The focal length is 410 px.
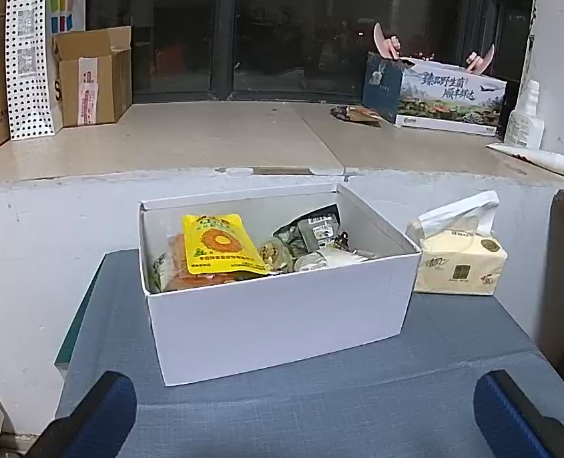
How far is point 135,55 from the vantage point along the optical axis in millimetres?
989

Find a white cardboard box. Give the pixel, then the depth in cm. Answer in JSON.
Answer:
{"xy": [283, 320], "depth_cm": 39.8}

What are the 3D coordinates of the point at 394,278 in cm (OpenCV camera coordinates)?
(12.0, 5.3, 42.5)

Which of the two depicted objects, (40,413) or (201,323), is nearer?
(201,323)

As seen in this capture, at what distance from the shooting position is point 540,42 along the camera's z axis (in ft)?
2.538

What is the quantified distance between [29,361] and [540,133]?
1241 mm

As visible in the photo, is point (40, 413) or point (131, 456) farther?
point (40, 413)

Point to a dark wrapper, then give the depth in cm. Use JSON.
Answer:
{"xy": [310, 234], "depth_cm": 54.6}

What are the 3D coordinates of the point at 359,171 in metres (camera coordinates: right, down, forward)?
(0.119, -0.089, 0.625)

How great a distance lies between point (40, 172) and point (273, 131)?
0.439 metres

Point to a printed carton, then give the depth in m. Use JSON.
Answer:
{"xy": [450, 97], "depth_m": 0.896}

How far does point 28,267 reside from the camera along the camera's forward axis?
606mm

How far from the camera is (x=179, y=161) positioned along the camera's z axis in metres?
0.611

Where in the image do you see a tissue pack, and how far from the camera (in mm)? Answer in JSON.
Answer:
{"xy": [460, 257], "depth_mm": 521}

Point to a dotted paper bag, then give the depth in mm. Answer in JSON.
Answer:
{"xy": [33, 47], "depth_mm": 661}

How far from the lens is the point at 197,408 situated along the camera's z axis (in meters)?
0.369

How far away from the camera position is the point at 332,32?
103.4 cm

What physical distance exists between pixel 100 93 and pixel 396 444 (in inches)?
32.98

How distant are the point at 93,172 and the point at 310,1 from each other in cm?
75.9

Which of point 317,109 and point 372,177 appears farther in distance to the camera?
point 317,109

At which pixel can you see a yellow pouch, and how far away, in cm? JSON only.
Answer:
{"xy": [219, 245], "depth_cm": 44.9}

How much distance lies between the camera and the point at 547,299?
0.848 m

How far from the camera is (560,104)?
0.743 metres
